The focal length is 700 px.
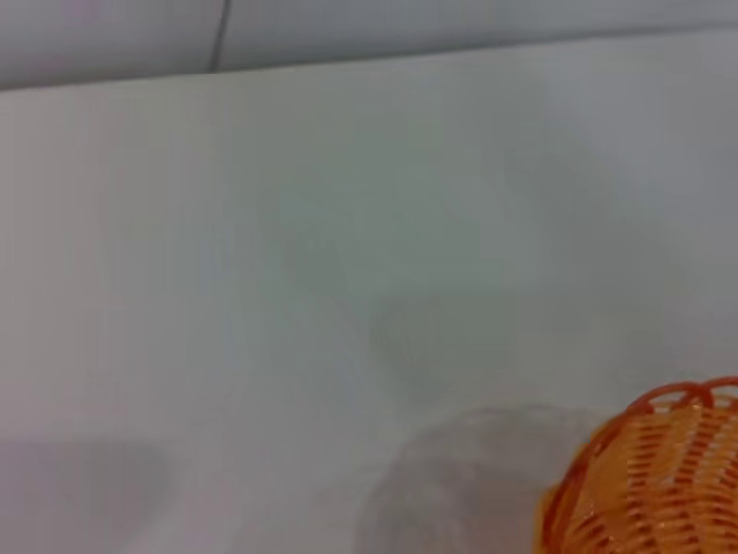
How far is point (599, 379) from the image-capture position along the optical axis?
0.36 meters

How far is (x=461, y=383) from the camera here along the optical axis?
32.8 cm

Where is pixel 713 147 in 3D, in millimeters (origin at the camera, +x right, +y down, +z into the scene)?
(245, -93, 494)

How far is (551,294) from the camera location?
0.37m

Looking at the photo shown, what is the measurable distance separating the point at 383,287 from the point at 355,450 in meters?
0.08

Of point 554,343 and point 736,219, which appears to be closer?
point 554,343

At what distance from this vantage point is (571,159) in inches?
17.18

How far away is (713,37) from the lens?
570mm

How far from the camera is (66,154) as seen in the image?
32.7cm

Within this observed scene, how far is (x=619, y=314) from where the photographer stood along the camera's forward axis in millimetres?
384

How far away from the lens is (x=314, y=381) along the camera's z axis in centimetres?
30.5

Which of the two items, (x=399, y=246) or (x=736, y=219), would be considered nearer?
(x=399, y=246)

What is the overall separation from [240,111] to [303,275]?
10.3 centimetres

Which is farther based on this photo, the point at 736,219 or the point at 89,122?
the point at 736,219

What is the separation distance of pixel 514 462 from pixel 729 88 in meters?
0.38

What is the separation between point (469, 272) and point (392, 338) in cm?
6.3

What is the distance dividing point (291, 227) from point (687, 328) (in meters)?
0.23

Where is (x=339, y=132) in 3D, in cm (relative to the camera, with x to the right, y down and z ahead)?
(-1.2, -8.1, 38.5)

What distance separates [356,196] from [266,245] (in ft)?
0.20

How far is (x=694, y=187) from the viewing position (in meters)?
0.46

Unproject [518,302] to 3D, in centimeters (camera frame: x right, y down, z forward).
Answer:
(8.1, 1.2, 36.4)
